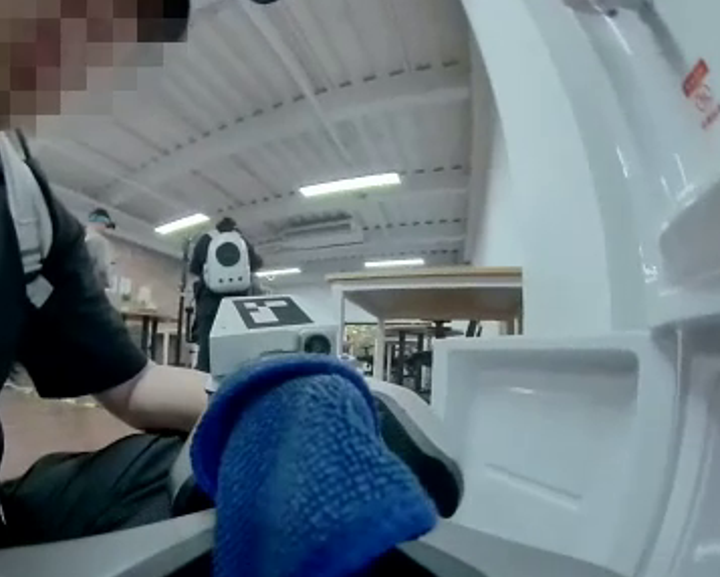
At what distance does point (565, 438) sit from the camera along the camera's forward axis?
267 mm

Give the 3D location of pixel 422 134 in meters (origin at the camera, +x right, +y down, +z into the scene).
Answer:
(0.697, -1.681, 3.328)

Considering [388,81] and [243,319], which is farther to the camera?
[388,81]

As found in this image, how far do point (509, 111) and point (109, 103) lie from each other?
3619 mm

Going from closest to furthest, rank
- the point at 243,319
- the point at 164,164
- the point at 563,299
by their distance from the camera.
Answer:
the point at 243,319 → the point at 563,299 → the point at 164,164

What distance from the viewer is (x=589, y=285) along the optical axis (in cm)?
43.8

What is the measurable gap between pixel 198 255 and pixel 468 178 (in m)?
3.310

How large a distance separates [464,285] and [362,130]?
264.5 centimetres

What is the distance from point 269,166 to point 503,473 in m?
4.107

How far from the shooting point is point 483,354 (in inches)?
13.01

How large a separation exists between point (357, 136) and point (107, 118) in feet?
9.004

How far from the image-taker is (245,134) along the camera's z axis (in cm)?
309.0

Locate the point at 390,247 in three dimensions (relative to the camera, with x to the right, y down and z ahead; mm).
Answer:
(455, -624, 4735)

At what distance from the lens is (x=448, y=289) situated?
133.3 centimetres

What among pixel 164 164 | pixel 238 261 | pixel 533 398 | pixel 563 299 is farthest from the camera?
pixel 164 164

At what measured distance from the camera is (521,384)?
31.2 cm

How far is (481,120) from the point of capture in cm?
264.1

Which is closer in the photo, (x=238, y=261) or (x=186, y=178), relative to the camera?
(x=238, y=261)

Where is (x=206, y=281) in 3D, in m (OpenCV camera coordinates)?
(-1.067, -0.079, 2.016)

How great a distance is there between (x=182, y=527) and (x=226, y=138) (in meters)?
3.817

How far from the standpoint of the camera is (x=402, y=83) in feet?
8.672

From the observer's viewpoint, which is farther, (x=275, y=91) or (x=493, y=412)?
(x=275, y=91)

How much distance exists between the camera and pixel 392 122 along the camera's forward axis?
3.169 meters
